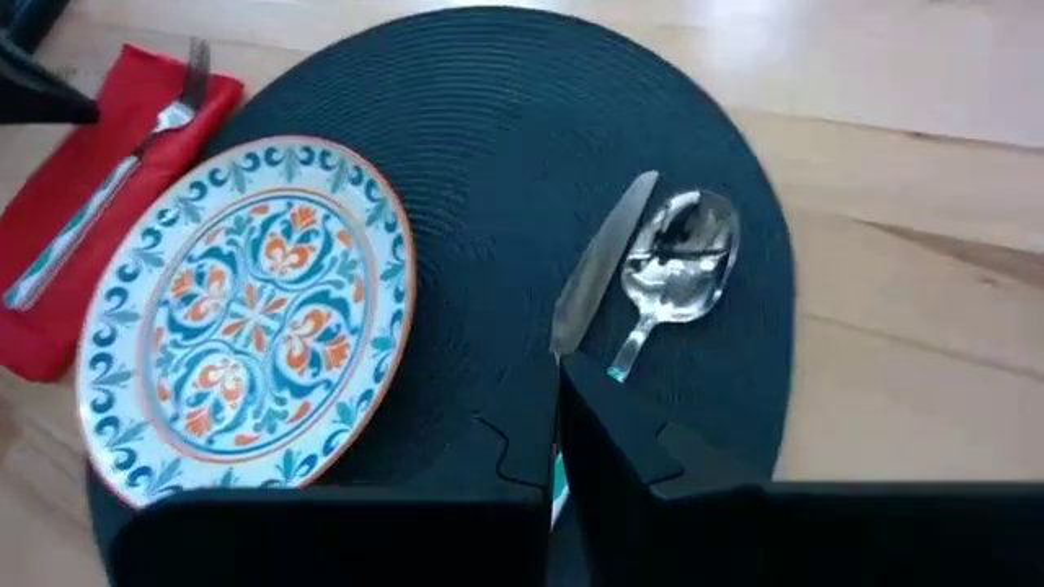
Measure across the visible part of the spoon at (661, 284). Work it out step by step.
Actual size ~ 4.1 cm
Endpoints: (622, 269), (713, 305)
Apparent size = sqrt((713 - 622)**2 + (305 - 269)**2) = 98 px
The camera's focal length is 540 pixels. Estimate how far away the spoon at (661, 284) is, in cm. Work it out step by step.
Depth = focal length * actual size / apparent size = 540 * 4.1 / 98 = 22.6 cm
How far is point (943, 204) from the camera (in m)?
0.218
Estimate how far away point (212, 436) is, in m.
0.264
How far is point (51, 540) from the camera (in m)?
0.289
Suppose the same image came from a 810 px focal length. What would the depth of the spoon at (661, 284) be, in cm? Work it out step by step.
Depth = focal length * actual size / apparent size = 810 * 4.1 / 98 = 33.9 cm
